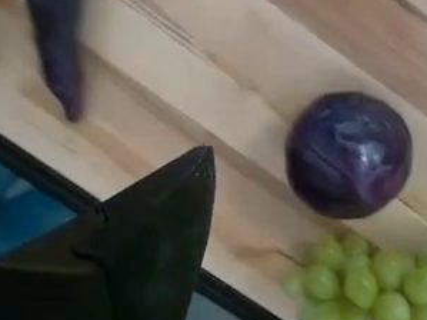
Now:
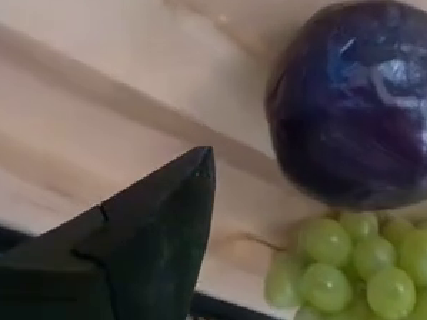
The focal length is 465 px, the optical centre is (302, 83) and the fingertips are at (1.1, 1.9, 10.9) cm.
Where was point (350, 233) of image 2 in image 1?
[345, 250]
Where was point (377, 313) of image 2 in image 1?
[352, 300]
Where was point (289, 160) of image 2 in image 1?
[295, 184]
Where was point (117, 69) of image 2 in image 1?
[208, 123]
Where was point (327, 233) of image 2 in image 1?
[328, 247]
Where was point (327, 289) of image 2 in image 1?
[321, 282]
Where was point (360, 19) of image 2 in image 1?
[336, 101]
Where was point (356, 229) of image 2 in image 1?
[351, 249]
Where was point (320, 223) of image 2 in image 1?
[326, 242]
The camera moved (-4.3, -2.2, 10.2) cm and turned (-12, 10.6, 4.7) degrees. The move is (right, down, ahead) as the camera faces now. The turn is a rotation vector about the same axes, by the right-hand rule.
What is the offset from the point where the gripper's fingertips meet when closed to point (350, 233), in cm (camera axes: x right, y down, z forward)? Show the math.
Same point in image 1: (345, 250)
Lens distortion: small
Corrected for the turn = (345, 250) rotated by (12, -10.6, -4.7) degrees = (268, 146)
Parallax in y = 146 − 233 = -87 px
Pixels from centre = 146 − 83 = 63 px
Depth = (focal length × move down − pixels from centre × move ahead) ÷ parallax = (465 × (-2.2) − 63 × 10.2) ÷ (-87) = (-1023 − 642.6) ÷ (-87) = -1665.6 ÷ (-87) = 19.1 cm
Right of the camera = (x − centre x) × depth ÷ focal length = (350 − 302) × 19.1 ÷ 465 = 2.0 cm
Down from the camera = (y − centre y) × depth ÷ focal length = (233 − 83) × 19.1 ÷ 465 = 6.2 cm
Offset = (right, down, depth) − fingertips = (2.0, 6.2, 19.1) − (1.1, 1.9, 10.9) = (0.9, 4.3, 8.2) cm
Between the fingers? no
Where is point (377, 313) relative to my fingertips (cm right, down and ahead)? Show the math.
Same point in image 1: (352, 300)
Lens distortion: small
Corrected for the turn = (352, 300) rotated by (12, -10.6, -4.7) degrees = (278, 189)
Parallax in y = 189 − 313 = -124 px
Pixels from centre = 189 − 83 = 106 px
Depth = (focal length × move down − pixels from centre × move ahead) ÷ parallax = (465 × (-2.2) − 106 × 10.2) ÷ (-124) = (-1023 − 1081.2) ÷ (-124) = -2104.2 ÷ (-124) = 17.0 cm
Right of the camera = (x − centre x) × depth ÷ focal length = (377 − 302) × 17.0 ÷ 465 = 2.7 cm
Down from the camera = (y − centre y) × depth ÷ focal length = (313 − 83) × 17.0 ÷ 465 = 8.4 cm
Offset = (right, down, depth) − fingertips = (2.7, 8.4, 17.0) − (1.1, 1.9, 10.9) = (1.6, 6.5, 6.1) cm
Between the fingers? no
